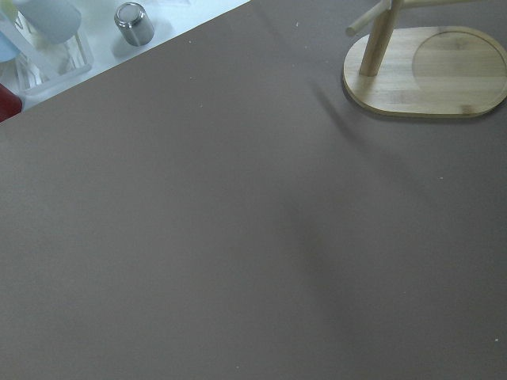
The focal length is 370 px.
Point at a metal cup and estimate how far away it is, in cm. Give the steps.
Pixel: (132, 22)
Opposite edges: (120, 31), (148, 17)
Size in pixels = sqrt((148 - 120)**2 + (31 - 17)**2) = 31 px
True size ~ 5.6 cm
Depth = focal length * true size / size in pixels = 370 * 5.6 / 31 = 66.8 cm
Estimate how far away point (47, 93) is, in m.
0.667
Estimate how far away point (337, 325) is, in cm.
41.5
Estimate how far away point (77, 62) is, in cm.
68.1
